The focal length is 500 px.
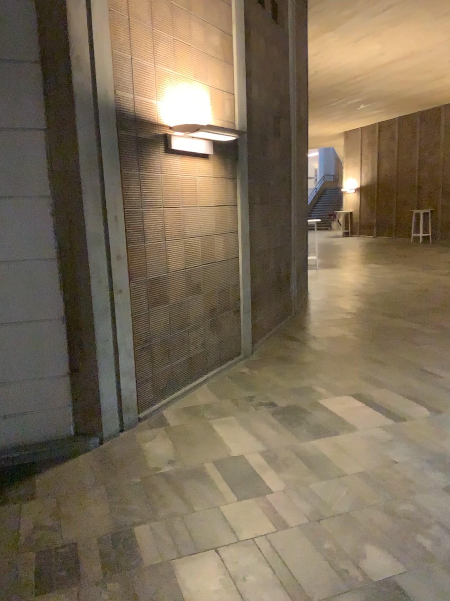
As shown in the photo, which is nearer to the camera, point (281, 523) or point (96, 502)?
point (281, 523)

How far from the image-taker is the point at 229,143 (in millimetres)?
4637

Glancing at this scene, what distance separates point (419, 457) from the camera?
3.06 m

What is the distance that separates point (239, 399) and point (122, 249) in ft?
5.10

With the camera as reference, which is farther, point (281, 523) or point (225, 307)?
point (225, 307)

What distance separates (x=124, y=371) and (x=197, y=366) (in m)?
0.98

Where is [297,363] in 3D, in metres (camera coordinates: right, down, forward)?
(0.72, 0.69, 4.88)

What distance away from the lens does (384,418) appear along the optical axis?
3.63 metres

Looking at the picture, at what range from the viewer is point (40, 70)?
3039 millimetres

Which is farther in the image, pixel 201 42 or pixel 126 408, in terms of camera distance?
pixel 201 42

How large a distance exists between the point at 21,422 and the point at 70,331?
691mm

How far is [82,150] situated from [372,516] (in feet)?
8.73

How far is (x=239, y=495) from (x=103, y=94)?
2.55m

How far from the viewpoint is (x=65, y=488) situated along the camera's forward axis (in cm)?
281

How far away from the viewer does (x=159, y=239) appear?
12.5 feet

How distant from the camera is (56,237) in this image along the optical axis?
322 cm

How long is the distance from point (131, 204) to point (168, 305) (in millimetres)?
885

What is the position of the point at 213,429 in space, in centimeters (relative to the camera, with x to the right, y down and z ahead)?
(-8, 96, 352)

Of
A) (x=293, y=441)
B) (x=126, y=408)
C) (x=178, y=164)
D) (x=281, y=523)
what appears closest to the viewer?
(x=281, y=523)

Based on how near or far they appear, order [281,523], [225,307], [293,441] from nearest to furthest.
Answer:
[281,523], [293,441], [225,307]

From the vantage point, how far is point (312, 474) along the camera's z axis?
9.51 feet

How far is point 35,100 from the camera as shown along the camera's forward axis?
121 inches

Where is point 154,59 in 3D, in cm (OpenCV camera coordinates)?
(-50, -170, 360)
